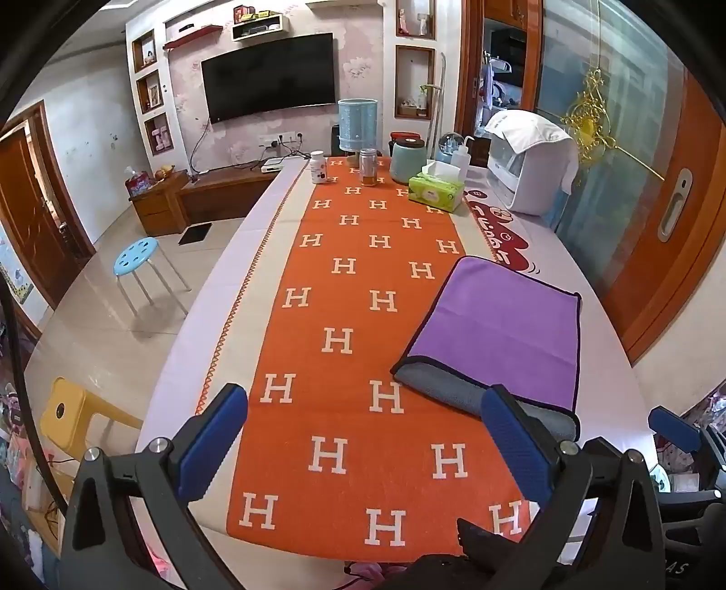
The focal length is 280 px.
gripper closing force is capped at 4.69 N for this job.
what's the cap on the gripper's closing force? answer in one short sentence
the closing force is capped at 4.69 N.

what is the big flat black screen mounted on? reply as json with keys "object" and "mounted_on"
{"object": "black screen", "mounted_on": "wall"}

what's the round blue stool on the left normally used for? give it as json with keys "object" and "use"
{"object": "blue stool", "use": "sitting on"}

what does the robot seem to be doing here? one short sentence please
it seems to be folding or spreading out a cloth on the table.

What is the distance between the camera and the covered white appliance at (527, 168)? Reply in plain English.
Close to 58.6 cm.

